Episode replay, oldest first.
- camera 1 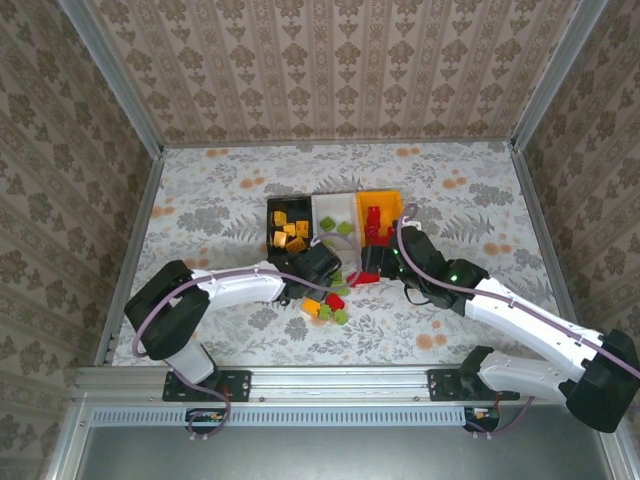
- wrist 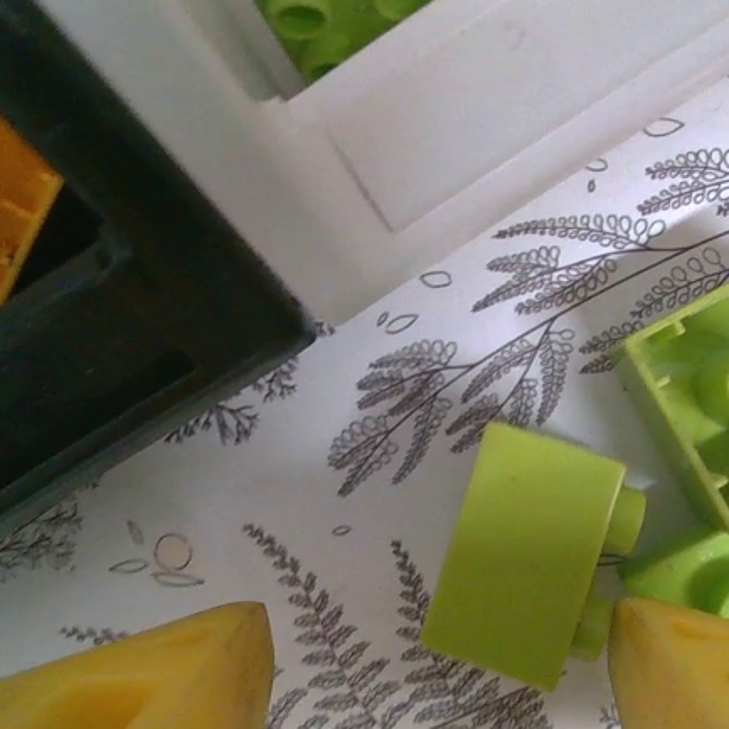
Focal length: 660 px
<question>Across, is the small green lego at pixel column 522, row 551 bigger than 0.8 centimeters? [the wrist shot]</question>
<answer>yep</answer>
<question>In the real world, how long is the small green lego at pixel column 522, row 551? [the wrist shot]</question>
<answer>~3 centimeters</answer>
